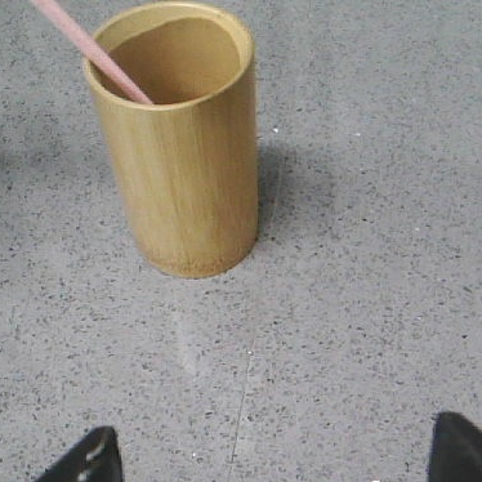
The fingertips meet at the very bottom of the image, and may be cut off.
Lining the jaws up with the pale pink chopstick at (123,83) requires a translation of 3.0 inches to the left and 2.3 inches up.
Lining the jaws up with the bamboo cup at (182,151) requires a translation of 1.8 inches to the left and 1.1 inches up.
Moving straight along its axis, the tool tip reaches the level of the bamboo cup at (182,151) after 8.0 inches.
